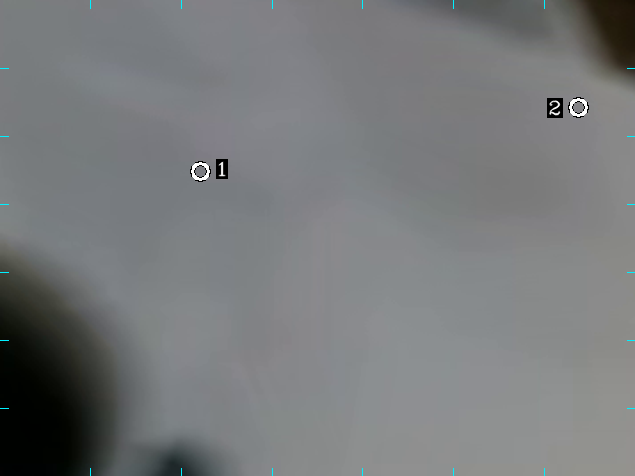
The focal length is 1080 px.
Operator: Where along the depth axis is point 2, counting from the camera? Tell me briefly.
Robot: From the viewpoint of this photo, point 2 is 0.737 metres away.
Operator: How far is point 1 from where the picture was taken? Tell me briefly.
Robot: Point 1 appears at a camera distance of 0.473 metres.
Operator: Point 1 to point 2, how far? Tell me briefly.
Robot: As the crow flies, point 1 to point 2 is 0.351 metres.
